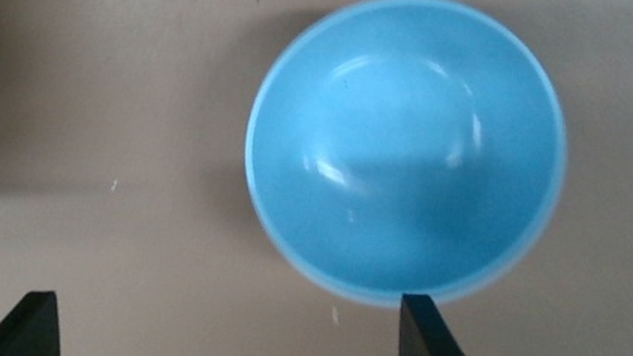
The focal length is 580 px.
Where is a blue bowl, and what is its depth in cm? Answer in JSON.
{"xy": [404, 156], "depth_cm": 29.0}
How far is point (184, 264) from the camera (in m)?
0.32
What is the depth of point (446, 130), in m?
0.29
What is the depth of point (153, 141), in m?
0.30
